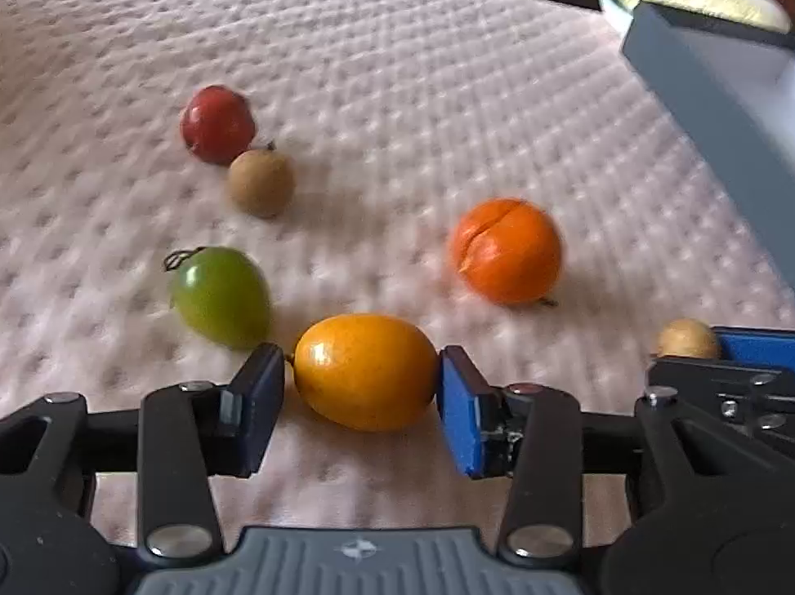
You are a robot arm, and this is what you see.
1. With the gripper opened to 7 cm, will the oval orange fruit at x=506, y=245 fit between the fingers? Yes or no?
Yes
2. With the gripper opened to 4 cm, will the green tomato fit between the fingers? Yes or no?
Yes
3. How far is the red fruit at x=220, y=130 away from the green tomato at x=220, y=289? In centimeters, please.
9.1 cm
